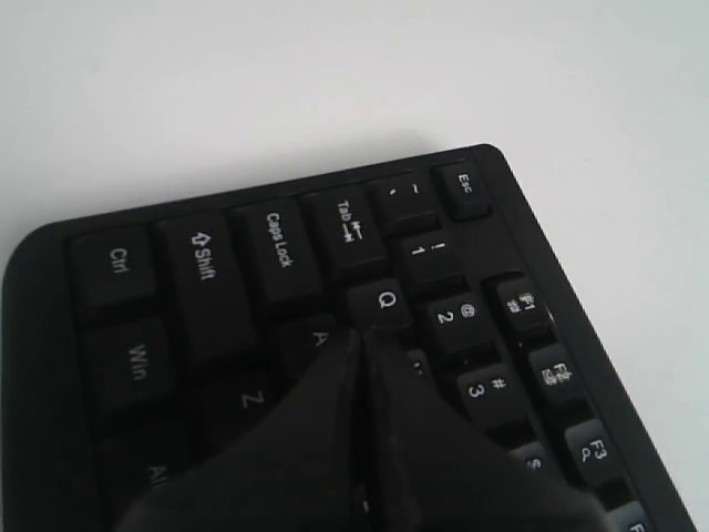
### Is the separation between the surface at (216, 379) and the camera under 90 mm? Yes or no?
No.

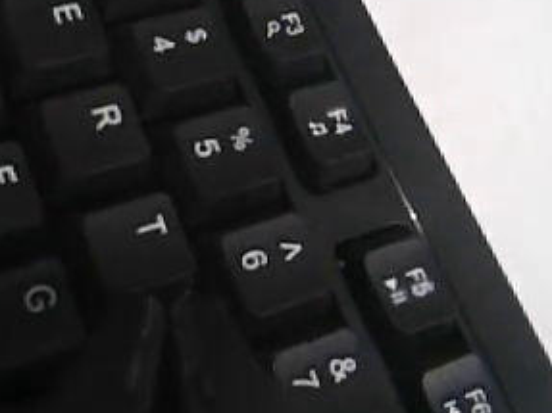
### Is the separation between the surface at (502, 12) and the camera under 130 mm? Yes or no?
No.

